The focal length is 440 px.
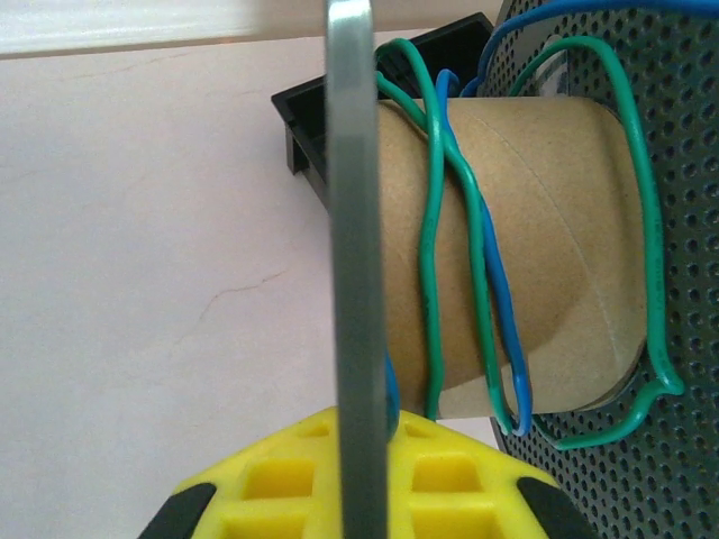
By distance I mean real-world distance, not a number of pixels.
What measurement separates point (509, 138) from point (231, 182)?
38.3cm

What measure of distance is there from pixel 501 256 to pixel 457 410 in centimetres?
4.0

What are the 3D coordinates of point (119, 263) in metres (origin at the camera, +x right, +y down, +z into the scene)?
(-0.221, -0.005, 0.403)

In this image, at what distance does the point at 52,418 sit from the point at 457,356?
0.39 m

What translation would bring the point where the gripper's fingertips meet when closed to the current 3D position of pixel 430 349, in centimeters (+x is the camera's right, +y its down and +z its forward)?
(1.4, -1.8, 0.1)

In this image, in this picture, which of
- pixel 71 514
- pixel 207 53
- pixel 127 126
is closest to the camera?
pixel 71 514

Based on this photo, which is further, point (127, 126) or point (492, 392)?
point (127, 126)

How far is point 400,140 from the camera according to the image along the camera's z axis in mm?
98

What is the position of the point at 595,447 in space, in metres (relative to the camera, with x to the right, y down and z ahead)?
(0.059, 0.045, 0.110)

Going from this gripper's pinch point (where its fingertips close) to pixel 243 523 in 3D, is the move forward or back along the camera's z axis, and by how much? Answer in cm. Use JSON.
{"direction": "back", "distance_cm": 3.4}

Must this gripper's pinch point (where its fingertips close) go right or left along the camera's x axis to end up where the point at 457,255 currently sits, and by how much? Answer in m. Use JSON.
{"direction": "right", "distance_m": 0.019}

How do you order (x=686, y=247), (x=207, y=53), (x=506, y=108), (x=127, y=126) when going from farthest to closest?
(x=207, y=53) → (x=127, y=126) → (x=506, y=108) → (x=686, y=247)

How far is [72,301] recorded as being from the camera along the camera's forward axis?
0.39 metres

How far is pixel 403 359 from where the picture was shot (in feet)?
0.32

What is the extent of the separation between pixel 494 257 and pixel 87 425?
38.8cm

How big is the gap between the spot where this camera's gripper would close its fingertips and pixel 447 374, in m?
0.02

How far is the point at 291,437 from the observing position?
0.08m

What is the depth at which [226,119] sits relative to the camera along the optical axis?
46.4 centimetres

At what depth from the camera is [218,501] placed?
0.06 m

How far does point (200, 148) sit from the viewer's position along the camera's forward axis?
45.0 centimetres

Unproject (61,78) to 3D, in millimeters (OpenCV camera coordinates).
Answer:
(-313, -200, 458)

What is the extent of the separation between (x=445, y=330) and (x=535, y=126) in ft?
0.17

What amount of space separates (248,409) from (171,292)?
127 millimetres

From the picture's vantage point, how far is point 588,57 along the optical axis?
0.10 meters

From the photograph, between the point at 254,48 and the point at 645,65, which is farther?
the point at 254,48

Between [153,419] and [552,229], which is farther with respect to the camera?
[153,419]

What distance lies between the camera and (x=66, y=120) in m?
0.44
